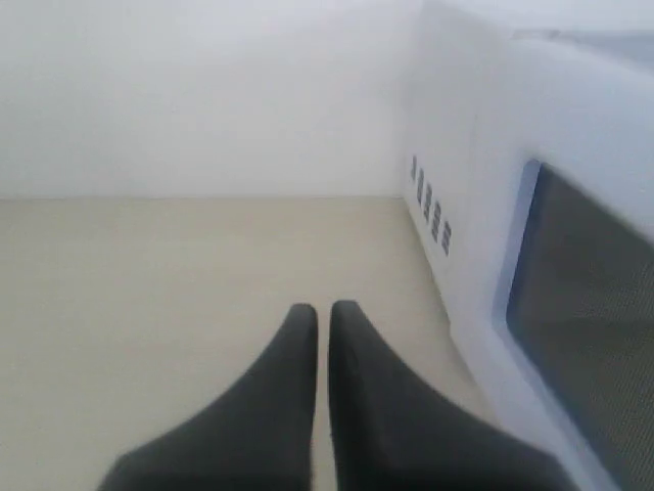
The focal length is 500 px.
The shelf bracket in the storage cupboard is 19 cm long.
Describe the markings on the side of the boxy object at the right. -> It has a row of small, dark, vent-like slots, each a group of short lines.
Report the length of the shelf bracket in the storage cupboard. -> The shelf bracket is 19 cm long.
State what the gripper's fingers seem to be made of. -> Black plastic or rubber
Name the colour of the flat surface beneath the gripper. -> Pale beige
How far from the camera would you say the door near column 572, row 297 is? Roughly is fine. Spell it out. -> Thirty centimetres.
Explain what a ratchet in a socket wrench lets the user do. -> It lets the user keep turning a fastener by swinging the handle back and forth without lifting the tool off.
